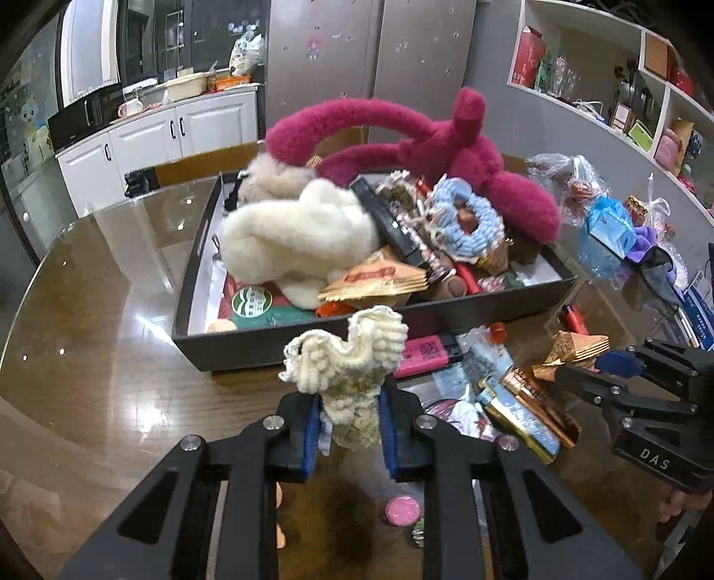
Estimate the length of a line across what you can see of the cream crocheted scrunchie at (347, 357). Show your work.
True size ≈ 3.8 cm
Edge pixels: (283, 355), (383, 382)
Apparent size = √((383 − 283)² + (382 − 355)²) = 104 px
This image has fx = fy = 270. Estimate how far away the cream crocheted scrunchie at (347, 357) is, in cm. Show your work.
Distance = focal length × true size / apparent size = 270 × 3.8 / 104 = 9.9 cm
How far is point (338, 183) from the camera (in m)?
0.22
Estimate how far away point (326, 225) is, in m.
0.14
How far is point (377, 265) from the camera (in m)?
0.15
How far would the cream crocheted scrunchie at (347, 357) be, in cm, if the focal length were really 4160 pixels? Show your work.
Distance = focal length × true size / apparent size = 4160 × 3.8 / 104 = 152.0 cm
